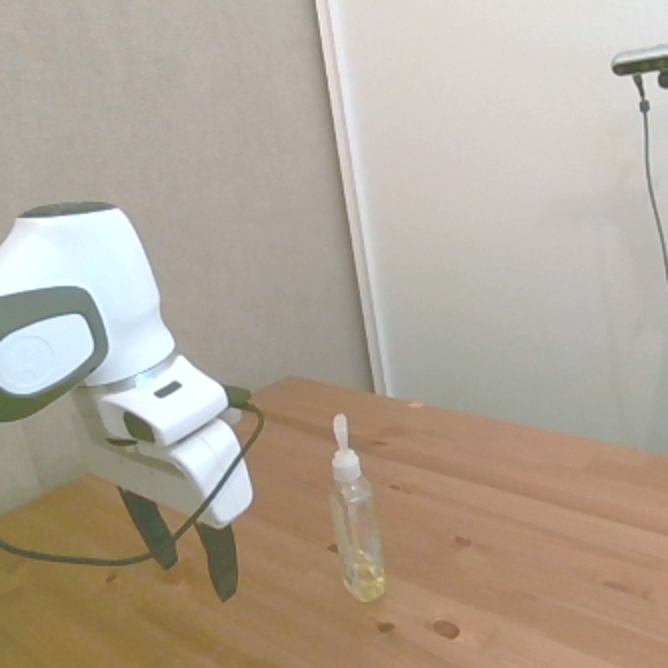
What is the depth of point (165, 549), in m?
0.729
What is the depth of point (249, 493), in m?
0.620
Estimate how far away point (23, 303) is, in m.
0.524
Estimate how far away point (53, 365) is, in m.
0.536
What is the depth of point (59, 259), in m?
0.557
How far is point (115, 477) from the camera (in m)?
0.694
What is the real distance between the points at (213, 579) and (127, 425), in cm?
16.3
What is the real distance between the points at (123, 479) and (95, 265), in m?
0.214
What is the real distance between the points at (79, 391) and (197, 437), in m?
0.099
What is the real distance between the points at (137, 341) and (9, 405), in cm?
10.6
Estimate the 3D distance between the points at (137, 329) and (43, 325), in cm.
8.2
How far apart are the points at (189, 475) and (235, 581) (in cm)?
14.4
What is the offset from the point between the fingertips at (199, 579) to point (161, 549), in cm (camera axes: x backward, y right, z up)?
-1.5, -3.9, 2.2
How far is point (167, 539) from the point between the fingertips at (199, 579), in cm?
4.9
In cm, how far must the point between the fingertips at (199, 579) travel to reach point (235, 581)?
5.0
